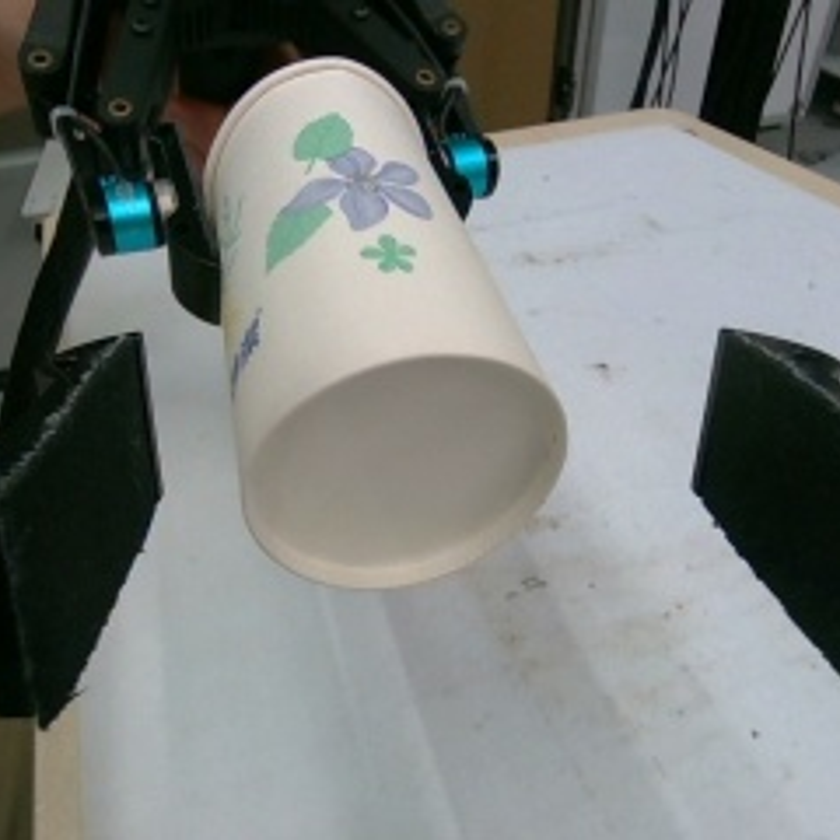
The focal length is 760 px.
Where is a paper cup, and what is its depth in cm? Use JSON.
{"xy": [400, 432], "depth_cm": 11.5}
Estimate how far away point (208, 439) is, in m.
0.354
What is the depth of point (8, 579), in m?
0.067
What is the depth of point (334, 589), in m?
0.281
